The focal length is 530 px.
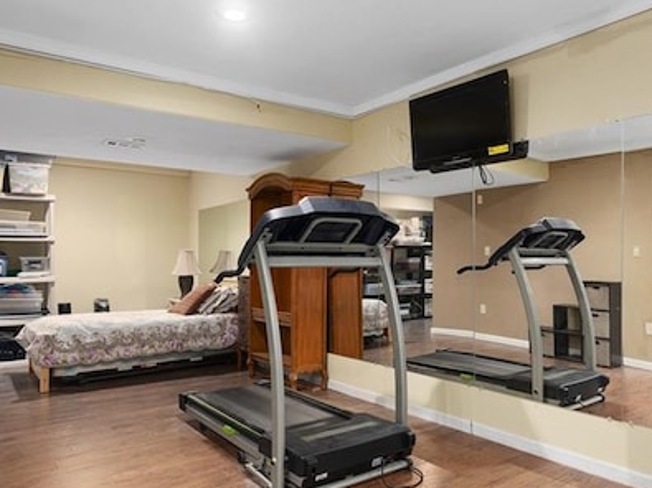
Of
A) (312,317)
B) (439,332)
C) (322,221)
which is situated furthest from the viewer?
(312,317)

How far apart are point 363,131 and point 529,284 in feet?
7.20

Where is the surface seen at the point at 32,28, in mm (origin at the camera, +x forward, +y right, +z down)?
(3444, -1821, -1331)

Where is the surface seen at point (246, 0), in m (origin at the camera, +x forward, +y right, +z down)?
(3.02, -0.43, -1.33)

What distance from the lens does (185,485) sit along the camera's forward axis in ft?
9.65

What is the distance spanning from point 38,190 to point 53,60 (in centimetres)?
348

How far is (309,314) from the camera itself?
16.7 ft

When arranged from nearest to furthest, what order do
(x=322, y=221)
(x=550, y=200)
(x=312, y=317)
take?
(x=322, y=221), (x=550, y=200), (x=312, y=317)

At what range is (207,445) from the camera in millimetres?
3577

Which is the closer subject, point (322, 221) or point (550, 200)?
point (322, 221)

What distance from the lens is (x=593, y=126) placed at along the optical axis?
3179mm

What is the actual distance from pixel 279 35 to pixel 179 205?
605 centimetres

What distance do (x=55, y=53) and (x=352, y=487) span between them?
131 inches

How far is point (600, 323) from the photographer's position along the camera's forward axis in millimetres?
3300

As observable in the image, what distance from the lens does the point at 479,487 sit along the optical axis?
2.83m

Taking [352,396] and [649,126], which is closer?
[649,126]

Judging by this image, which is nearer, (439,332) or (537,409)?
(537,409)

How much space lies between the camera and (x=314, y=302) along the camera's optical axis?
16.7ft

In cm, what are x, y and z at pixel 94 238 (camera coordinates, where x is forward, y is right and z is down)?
(819, -348, -7)

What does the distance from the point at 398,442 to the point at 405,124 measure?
2617mm

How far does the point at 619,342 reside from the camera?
3.18 m

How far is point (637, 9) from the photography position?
2.95 metres

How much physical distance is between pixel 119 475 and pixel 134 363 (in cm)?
267
